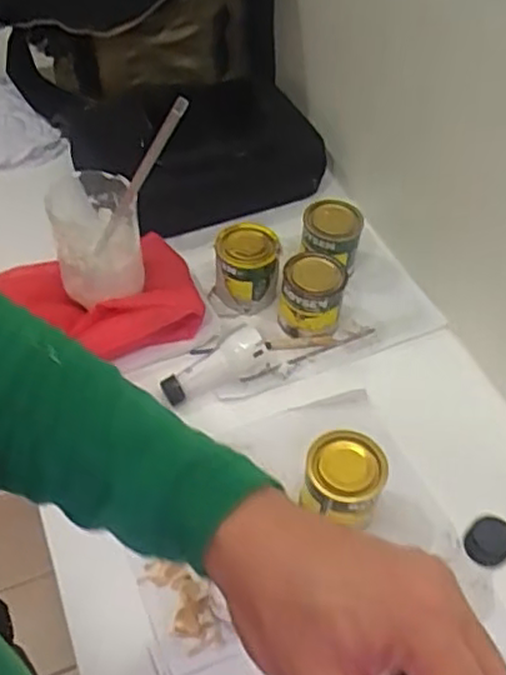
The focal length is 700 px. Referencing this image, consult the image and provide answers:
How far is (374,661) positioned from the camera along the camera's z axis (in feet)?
0.892

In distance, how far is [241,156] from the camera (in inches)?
35.81

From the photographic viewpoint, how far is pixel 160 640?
0.590 meters

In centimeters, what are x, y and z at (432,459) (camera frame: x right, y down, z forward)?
(18.5, 12.5, 71.5)

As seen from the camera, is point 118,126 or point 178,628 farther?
point 118,126

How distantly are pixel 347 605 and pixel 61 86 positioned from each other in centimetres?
94.6

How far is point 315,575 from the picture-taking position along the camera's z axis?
284mm

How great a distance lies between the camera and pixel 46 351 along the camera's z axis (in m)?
0.368

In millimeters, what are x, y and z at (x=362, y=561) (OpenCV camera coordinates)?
(46, 95, 291)

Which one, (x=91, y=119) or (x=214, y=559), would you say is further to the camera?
(x=91, y=119)

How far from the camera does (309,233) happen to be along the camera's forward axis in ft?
2.683

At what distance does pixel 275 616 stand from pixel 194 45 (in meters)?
0.898

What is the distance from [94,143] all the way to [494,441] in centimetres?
65.9

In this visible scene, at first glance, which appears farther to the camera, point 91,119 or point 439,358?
point 91,119

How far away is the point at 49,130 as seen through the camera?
3.353 ft

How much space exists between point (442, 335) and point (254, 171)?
1.080ft

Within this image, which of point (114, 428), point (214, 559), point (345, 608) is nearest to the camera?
point (345, 608)

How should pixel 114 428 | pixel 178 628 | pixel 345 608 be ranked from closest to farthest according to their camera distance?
pixel 345 608, pixel 114 428, pixel 178 628

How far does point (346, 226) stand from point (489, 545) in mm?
461

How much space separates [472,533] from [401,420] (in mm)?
302

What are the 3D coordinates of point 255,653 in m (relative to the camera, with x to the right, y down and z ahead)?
(0.001, 0.133, 0.290)

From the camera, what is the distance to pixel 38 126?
40.33 inches

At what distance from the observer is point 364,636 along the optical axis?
10.67 inches
